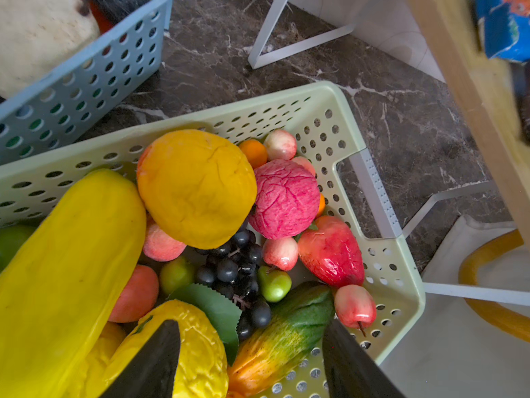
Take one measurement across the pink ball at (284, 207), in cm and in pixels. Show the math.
Real size ≈ 6.6 cm
Edges: (281, 238), (290, 159)
Size in pixels = √((290 - 281)² + (238 - 159)²) = 80 px
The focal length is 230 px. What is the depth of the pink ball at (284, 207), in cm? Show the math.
Depth = focal length · real size / size in pixels = 230 · 6.6 / 80 = 19.0 cm
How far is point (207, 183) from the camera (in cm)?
11.9
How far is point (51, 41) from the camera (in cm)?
12.6
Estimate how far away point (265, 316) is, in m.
0.18
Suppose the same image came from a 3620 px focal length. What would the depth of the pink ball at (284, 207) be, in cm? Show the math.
Depth = focal length · real size / size in pixels = 3620 · 6.6 / 80 = 298.6 cm
